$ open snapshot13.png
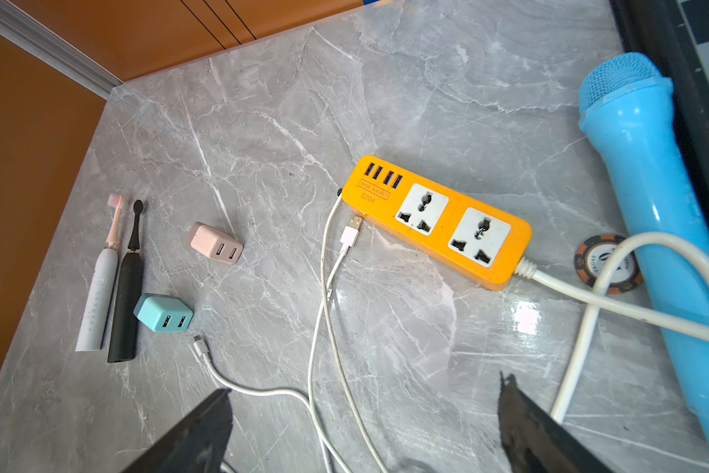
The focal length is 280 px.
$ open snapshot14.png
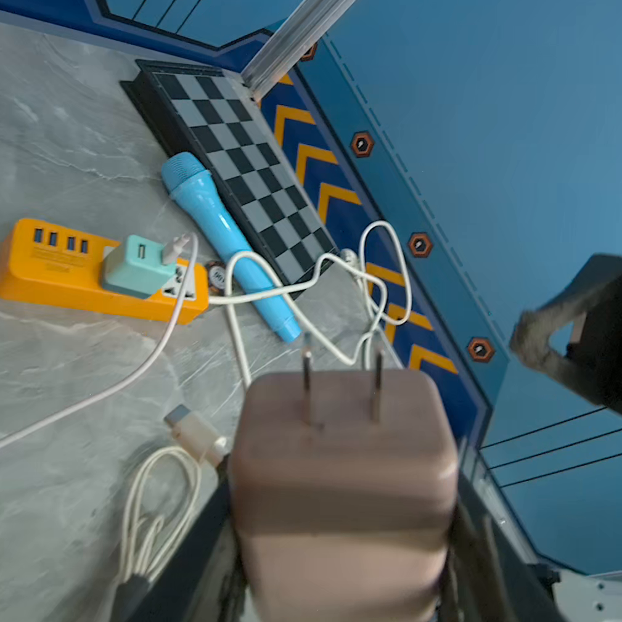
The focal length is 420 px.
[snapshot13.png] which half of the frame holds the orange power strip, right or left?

Right.

